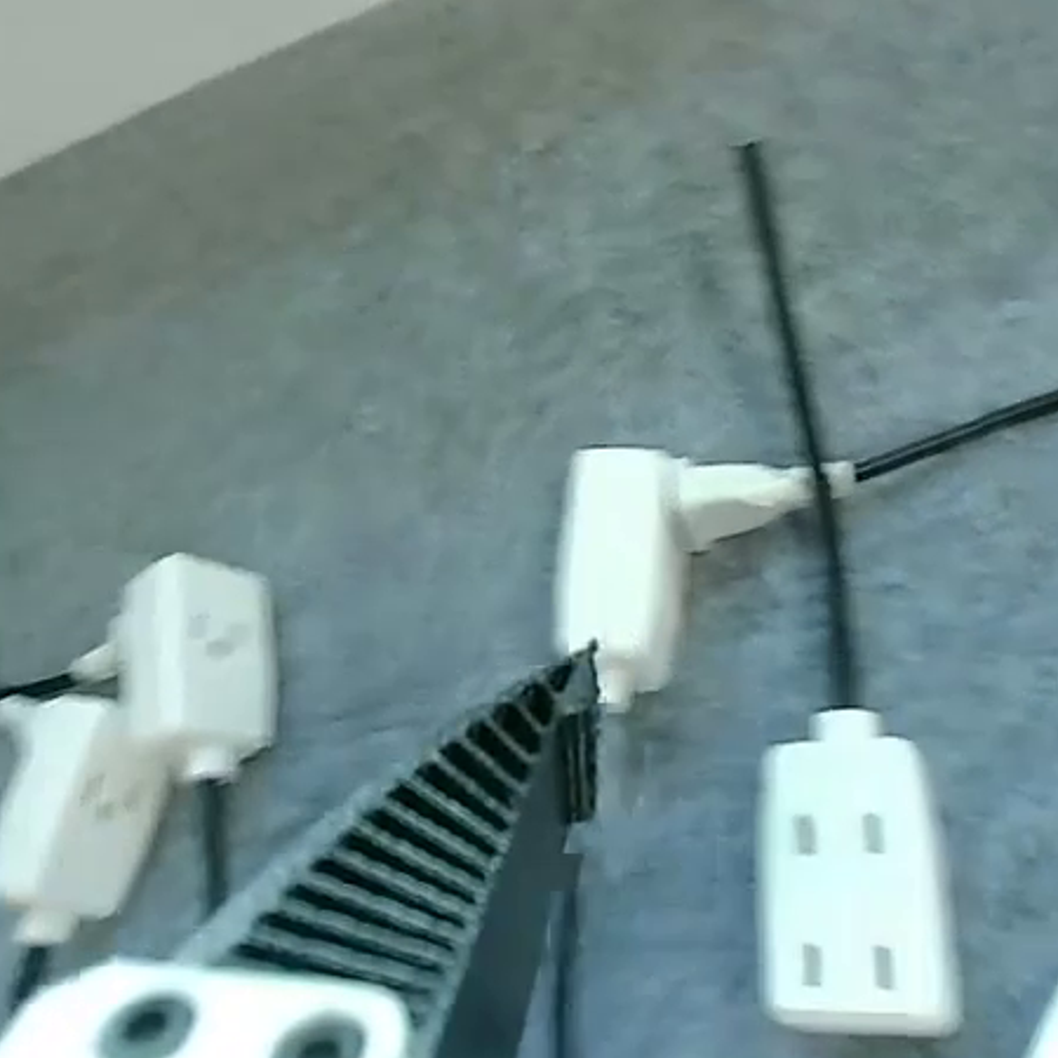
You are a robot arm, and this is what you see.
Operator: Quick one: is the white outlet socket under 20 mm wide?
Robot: no
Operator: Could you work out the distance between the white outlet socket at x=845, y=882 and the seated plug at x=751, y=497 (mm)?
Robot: The actual distance between the white outlet socket and the seated plug is close to 99 mm.
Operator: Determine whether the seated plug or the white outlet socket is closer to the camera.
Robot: Out of the seated plug and the white outlet socket, closest to the camera is the white outlet socket.
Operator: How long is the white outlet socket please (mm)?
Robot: The physical length of the white outlet socket comes to roughly 62 mm.
